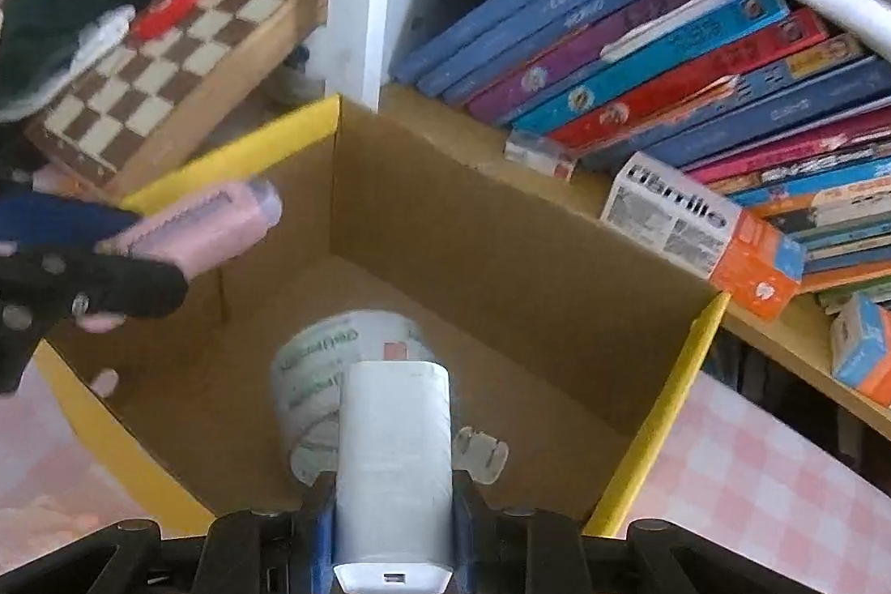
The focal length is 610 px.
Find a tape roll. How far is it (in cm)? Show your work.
Location: (321, 361)
Edges: (281, 438), (396, 312)
Size in pixels = √((396 - 281)² + (438 - 312)²) = 171 px
Physical size ≈ 7.5 cm
Depth = focal length · physical size / size in pixels = 610 · 7.5 / 171 = 26.8 cm
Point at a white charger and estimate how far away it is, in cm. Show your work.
Location: (395, 459)
Edges: (336, 478), (451, 478)
Size in pixels = 451 - 336 = 115 px
Physical size ≈ 2.4 cm
Depth = focal length · physical size / size in pixels = 610 · 2.4 / 115 = 12.7 cm
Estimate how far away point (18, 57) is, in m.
0.414
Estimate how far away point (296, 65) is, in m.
0.519
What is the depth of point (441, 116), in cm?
47.5
